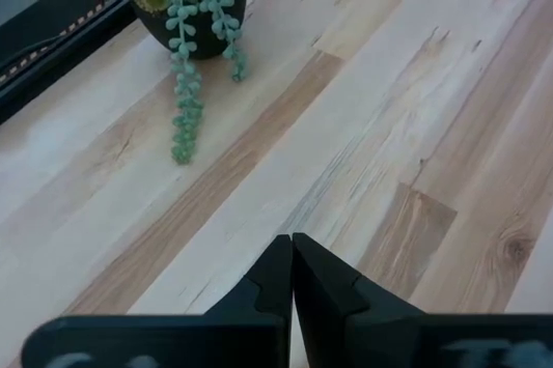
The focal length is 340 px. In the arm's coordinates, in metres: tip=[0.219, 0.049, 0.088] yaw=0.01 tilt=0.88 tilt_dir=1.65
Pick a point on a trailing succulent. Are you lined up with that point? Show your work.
Trailing succulent: at (185, 68)
Spot straight below the gripper: (292, 311)
Offset right in the picture ≈ -0.077 m
Offset up in the picture ≈ 0.187 m
Picture right, in the arm's axes = (cos(yaw), sin(yaw)) = (cos(0.01), sin(0.01)) = (1.000, 0.010)
Picture up, in the arm's axes = (-sin(yaw), cos(yaw)) = (-0.010, 1.000)
Move = offset right * picture right + offset up * picture up = -0.077 * (1.000, 0.010) + 0.187 * (-0.010, 1.000) = (-0.079, 0.186) m
New position = tip + move = (0.219, 0.049) + (-0.079, 0.186) = (0.140, 0.235) m
Distance to move = sqrt((-0.079)^2 + 0.186^2) = 0.202 m
Lined up (within 0.02 m)? 0.202 >= 0.02, so no
